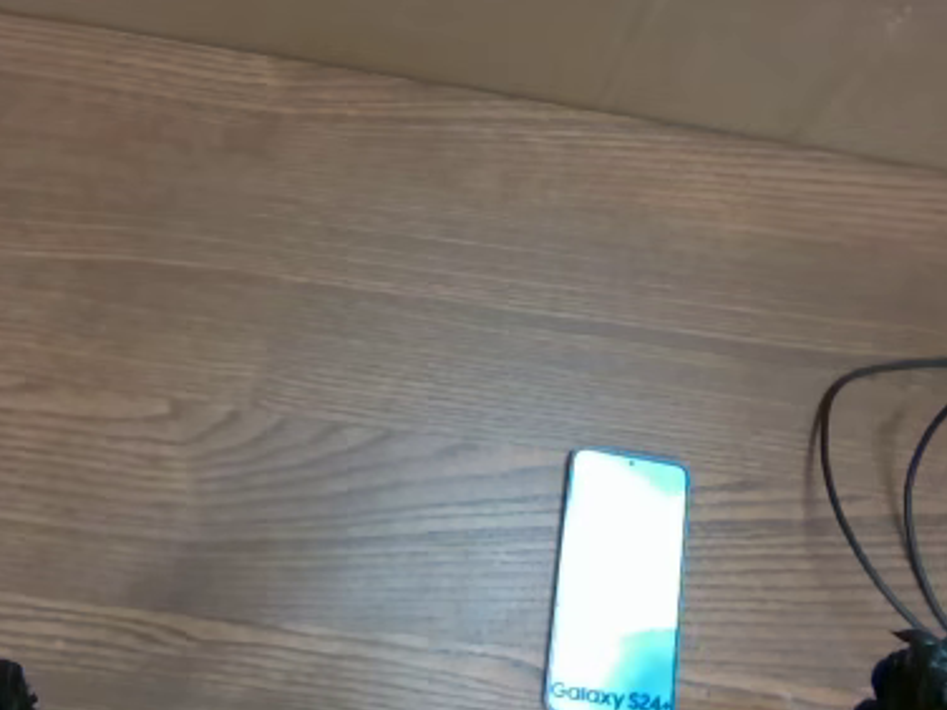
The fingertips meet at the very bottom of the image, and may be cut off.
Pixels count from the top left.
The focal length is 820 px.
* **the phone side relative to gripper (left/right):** right
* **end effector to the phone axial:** 335 mm
